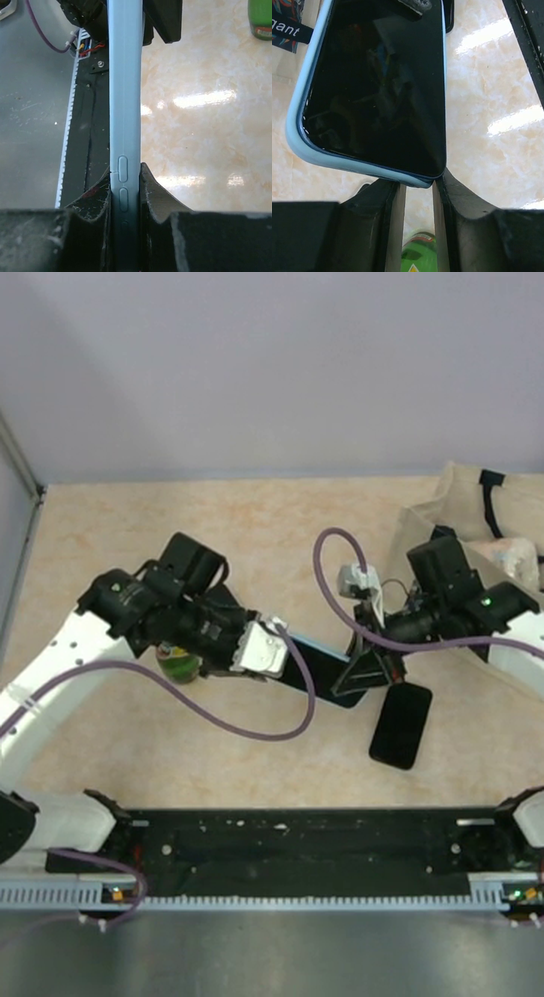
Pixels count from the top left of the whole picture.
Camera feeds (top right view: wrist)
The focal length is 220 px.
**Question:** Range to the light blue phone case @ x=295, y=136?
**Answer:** I'd estimate 7.3 cm.

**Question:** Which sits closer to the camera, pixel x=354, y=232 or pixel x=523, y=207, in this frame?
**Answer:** The nearer one is pixel x=354, y=232.

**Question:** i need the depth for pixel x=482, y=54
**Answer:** Somewhere near 32.8 cm.

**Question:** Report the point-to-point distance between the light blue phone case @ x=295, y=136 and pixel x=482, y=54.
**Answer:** I get 32.0 cm.

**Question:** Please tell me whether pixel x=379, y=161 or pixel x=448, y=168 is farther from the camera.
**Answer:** Farther: pixel x=448, y=168

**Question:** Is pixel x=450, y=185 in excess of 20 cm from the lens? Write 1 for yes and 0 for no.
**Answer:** 0

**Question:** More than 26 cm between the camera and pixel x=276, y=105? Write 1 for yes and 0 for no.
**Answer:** 1

